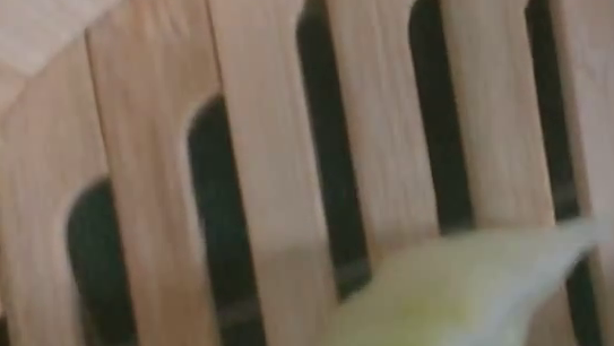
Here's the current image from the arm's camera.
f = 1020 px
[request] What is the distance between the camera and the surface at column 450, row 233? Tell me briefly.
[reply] From the lens, the surface at column 450, row 233 is about 13.3cm away.
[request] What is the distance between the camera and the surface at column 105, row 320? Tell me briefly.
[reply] From the lens, the surface at column 105, row 320 is about 13.3cm away.
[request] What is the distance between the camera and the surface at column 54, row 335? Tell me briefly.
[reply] From the lens, the surface at column 54, row 335 is about 13.2cm away.
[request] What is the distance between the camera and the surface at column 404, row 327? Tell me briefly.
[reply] From the lens, the surface at column 404, row 327 is about 11.6cm away.
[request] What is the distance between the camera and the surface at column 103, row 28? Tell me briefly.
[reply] From the lens, the surface at column 103, row 28 is about 13.4cm away.
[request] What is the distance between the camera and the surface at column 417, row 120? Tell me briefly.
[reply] From the lens, the surface at column 417, row 120 is about 13.6cm away.
